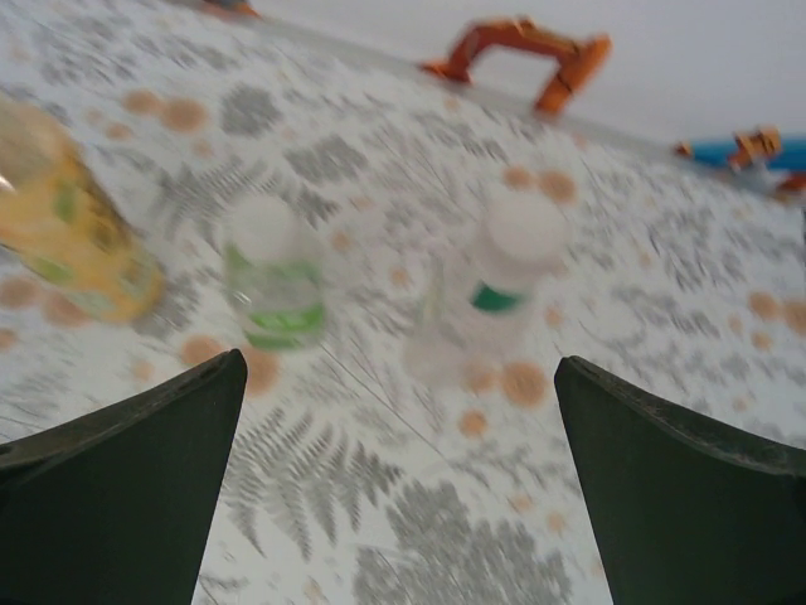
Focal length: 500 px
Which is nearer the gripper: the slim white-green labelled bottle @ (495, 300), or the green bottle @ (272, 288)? closer: the slim white-green labelled bottle
